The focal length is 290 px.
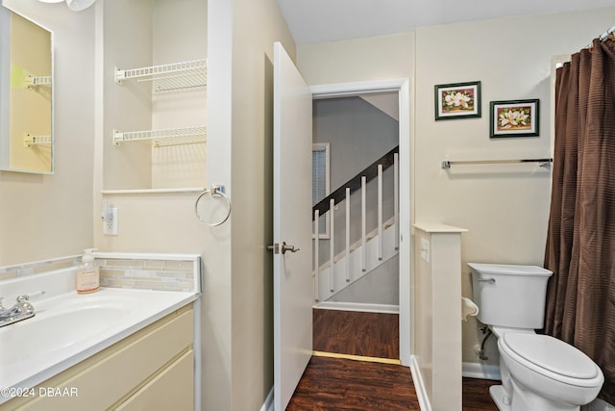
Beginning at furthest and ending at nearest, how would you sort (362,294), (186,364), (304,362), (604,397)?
1. (362,294)
2. (304,362)
3. (604,397)
4. (186,364)

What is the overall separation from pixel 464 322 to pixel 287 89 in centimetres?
196

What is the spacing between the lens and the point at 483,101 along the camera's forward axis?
1997 mm

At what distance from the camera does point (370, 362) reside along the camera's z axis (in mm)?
2154

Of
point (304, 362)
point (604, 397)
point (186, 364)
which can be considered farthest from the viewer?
point (304, 362)

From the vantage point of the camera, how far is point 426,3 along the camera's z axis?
1815 millimetres

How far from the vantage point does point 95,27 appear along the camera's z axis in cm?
137

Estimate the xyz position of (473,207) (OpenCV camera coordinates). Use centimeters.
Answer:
(116, 1, 201)

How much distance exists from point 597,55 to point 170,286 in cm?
239

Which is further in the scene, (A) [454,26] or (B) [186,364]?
(A) [454,26]

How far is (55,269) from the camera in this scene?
1.17 m

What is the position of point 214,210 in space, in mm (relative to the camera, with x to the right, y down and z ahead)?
(-389, 20, 1199)

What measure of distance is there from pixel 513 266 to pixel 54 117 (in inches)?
104

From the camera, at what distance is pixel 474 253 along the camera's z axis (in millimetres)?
2010

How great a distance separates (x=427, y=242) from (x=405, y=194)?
0.57 meters

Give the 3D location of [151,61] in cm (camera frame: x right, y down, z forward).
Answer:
(-91, -84, 166)

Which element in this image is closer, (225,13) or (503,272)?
(225,13)

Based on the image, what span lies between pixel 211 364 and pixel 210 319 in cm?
19

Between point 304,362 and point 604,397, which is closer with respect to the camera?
point 604,397

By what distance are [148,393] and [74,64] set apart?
1378mm

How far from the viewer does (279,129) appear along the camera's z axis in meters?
1.50

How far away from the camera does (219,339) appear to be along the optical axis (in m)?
1.21

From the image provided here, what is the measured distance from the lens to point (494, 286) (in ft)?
5.95
